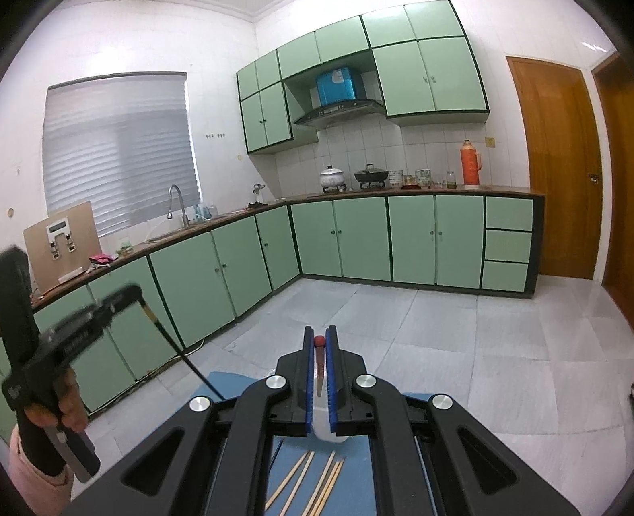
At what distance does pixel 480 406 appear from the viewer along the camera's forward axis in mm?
755

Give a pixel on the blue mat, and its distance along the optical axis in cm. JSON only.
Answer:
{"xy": [359, 463], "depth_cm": 30.6}

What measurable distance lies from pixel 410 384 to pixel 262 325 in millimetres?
1133

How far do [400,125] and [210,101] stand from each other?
6.132 ft

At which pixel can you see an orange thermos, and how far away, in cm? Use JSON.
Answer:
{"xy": [469, 163], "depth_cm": 137.3}

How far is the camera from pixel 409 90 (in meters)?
1.425

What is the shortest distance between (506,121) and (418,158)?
3.119 ft

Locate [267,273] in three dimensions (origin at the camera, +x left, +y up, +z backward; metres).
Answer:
(0.426, -0.133, -2.090)

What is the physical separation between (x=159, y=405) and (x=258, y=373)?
64.5cm

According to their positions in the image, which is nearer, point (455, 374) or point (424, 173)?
point (455, 374)

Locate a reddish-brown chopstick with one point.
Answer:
(320, 374)

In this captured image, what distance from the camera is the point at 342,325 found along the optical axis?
160.3 centimetres

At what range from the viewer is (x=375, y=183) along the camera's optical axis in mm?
2062

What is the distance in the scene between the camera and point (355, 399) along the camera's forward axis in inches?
2.68

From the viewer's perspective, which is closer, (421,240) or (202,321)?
(202,321)

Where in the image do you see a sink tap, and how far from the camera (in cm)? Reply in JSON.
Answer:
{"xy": [185, 218], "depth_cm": 180.7}

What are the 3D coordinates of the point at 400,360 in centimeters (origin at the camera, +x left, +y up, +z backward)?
(-44.8, -54.1, -118.5)

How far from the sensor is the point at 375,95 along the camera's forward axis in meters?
1.969

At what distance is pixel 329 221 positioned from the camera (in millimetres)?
2118

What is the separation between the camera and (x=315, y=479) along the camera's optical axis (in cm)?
28.5
